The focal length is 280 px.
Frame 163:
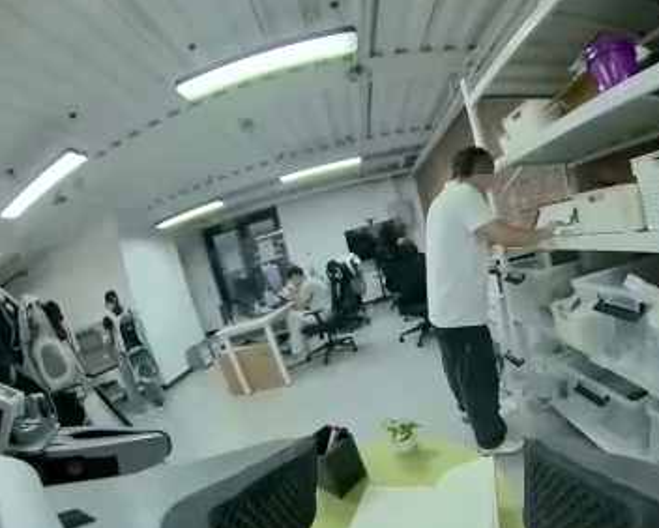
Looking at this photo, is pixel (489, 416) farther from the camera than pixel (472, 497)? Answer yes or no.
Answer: yes
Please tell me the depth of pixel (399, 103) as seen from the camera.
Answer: Pixel (399, 103) has a depth from the camera of 330.0 cm.
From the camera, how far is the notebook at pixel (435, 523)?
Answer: Looking through the camera, the notebook at pixel (435, 523) is about 32.4 cm away.
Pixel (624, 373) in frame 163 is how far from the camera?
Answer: The distance from the camera to pixel (624, 373) in frame 163 is 48.5 cm.
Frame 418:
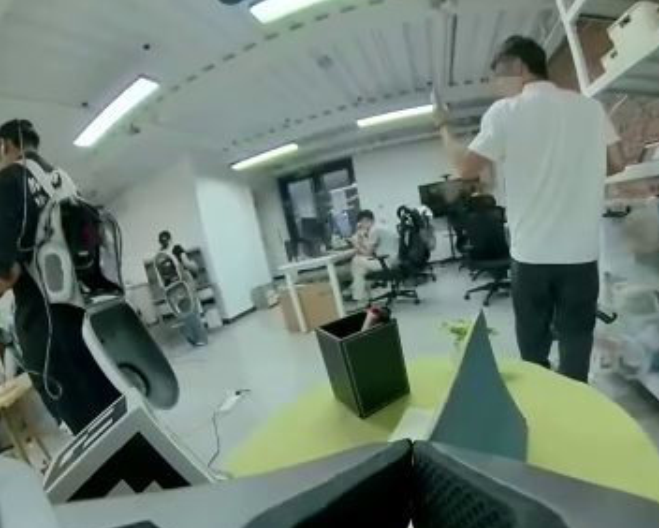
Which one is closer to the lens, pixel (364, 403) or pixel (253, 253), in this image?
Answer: Depth-wise, of pixel (364, 403) and pixel (253, 253), the nearer is pixel (364, 403).
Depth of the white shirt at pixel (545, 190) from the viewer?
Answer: The white shirt at pixel (545, 190) sits 71.8 cm from the camera.
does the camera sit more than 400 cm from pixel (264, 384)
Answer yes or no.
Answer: no
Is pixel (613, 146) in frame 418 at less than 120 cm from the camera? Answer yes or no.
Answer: yes
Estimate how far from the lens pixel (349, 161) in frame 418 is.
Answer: The z-distance from the camera to pixel (349, 161) in frame 418 is 516.6 cm.
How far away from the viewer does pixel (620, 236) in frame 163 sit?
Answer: The scene depth at pixel (620, 236) in frame 163 is 53.9 cm.
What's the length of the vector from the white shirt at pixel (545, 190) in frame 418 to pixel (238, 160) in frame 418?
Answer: Measured point to point, the white shirt at pixel (545, 190) in frame 418 and pixel (238, 160) in frame 418 are 497.9 cm apart.
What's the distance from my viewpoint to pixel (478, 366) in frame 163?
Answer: The distance from the camera to pixel (478, 366) in frame 163 comes out to 100.5 cm.
